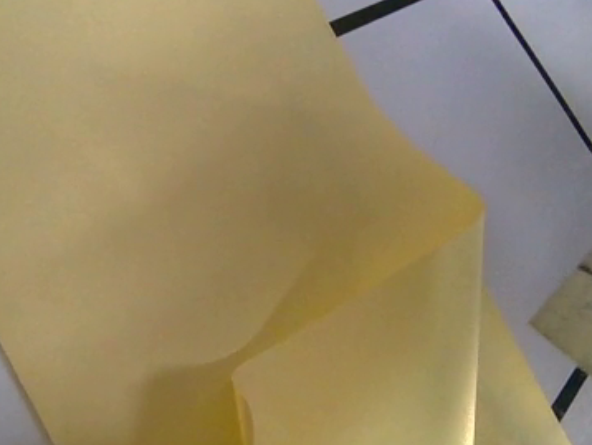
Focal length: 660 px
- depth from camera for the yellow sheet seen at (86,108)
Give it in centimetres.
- 10.8 cm
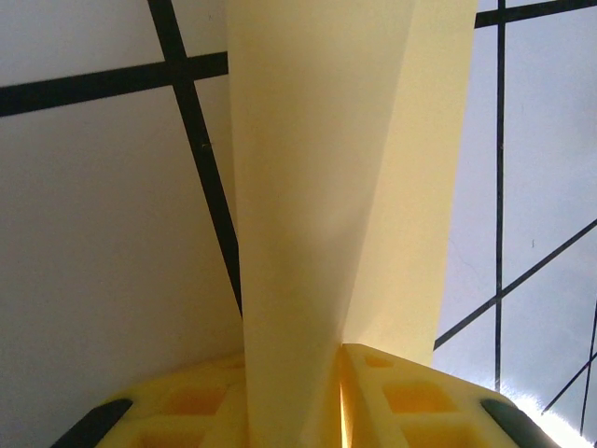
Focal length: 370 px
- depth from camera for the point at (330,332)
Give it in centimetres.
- 8.7 cm
